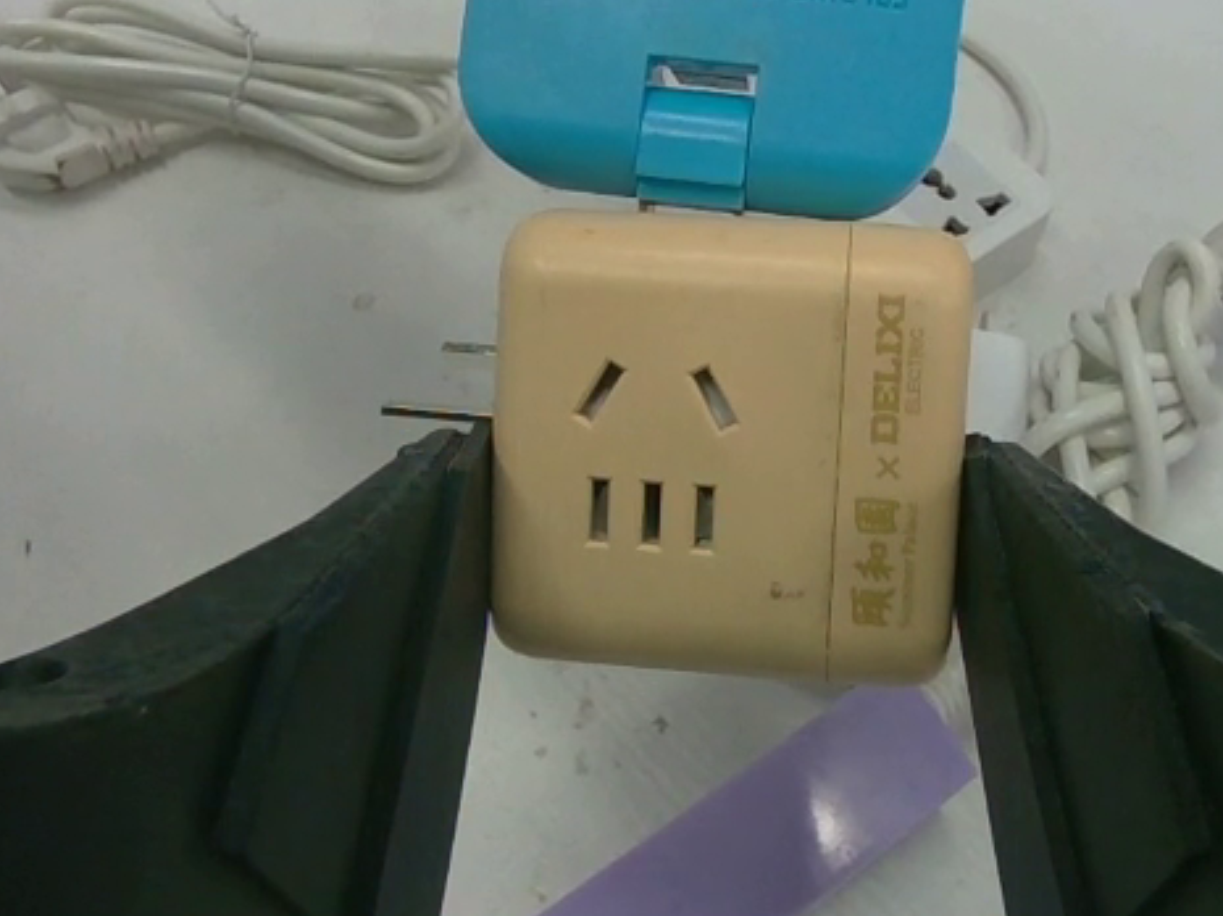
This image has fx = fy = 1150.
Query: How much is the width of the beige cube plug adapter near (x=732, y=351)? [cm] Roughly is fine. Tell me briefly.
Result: roughly 5 centimeters
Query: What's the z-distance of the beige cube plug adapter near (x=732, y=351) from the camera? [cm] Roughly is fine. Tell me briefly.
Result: 13 centimeters, roughly.
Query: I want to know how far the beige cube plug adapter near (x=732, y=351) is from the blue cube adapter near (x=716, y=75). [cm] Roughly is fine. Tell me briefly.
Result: roughly 4 centimeters
